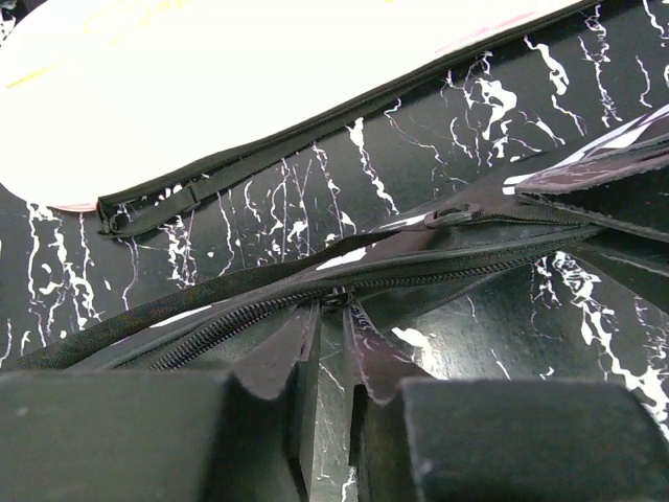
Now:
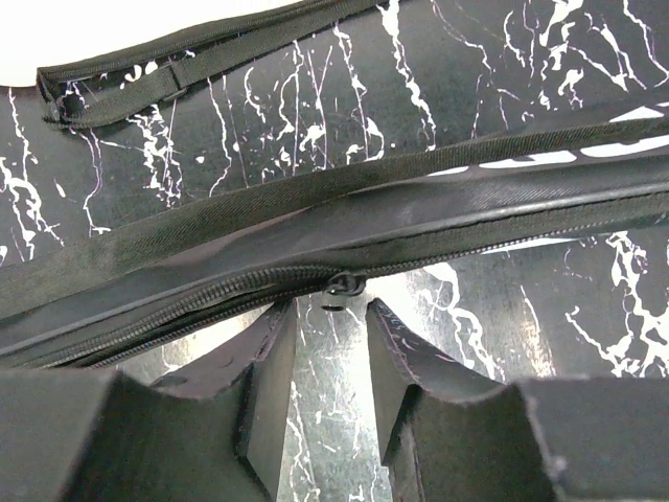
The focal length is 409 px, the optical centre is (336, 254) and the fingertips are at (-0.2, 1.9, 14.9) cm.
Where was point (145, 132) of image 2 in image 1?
[171, 236]
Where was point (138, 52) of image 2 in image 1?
[167, 179]
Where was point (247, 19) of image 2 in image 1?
[245, 147]
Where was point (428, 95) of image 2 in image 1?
[390, 189]
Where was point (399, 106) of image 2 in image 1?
[367, 199]
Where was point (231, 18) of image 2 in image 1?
[233, 148]
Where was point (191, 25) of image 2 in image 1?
[204, 156]
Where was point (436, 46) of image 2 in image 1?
[395, 150]
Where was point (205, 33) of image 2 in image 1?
[215, 160]
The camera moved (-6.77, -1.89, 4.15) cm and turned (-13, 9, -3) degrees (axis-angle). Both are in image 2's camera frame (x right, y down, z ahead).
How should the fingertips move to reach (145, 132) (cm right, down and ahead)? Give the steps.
Same point in image 1: (171, 236)
Lens distortion: small
Corrected for the turn = (171, 236) rotated by (13, -9, 3) degrees = (85, 123)
Shift in x = 85 - 145 = -60 px
Pixels from centre = 85 - 336 = -251 px
Depth = (focal length × move right - pixels from centre × move ahead) / shift = (409 × (-6.77) - (-251) × 4.15) / (-60) = (-2768.93 - (-1041.65)) / (-60) = -1727.28 / (-60) = 28.8 cm
Right of the camera = (x - centre x) × depth / focal length = (145 - 336) × 28.8 / 409 = -13.4 cm
Down from the camera = (y - centre y) × depth / focal length = (132 - 254) × 28.8 / 409 = -8.6 cm
From the fingertips = (right, down, depth) - fingertips = (-13.4, -8.6, 28.8) - (-0.2, 1.9, 14.9) = (-13.2, -10.5, 13.9) cm
Between the fingers? no
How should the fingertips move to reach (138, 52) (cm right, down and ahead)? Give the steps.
Same point in image 1: (167, 179)
Lens distortion: small
Corrected for the turn = (167, 179) rotated by (13, -9, 3) degrees = (76, 53)
Shift in x = 76 - 138 = -62 px
Pixels from centre = 76 - 336 = -260 px
Depth = (focal length × move right - pixels from centre × move ahead) / shift = (409 × (-6.77) - (-260) × 4.15) / (-62) = (-2768.93 - (-1079)) / (-62) = -1689.93 / (-62) = 27.3 cm
Right of the camera ≈ -13.4 cm
Down from the camera ≈ -13.7 cm
From the fingertips = (right, down, depth) - fingertips = (-13.4, -13.7, 27.3) - (-0.2, 1.9, 14.9) = (-13.2, -15.6, 12.4) cm
Between the fingers? no
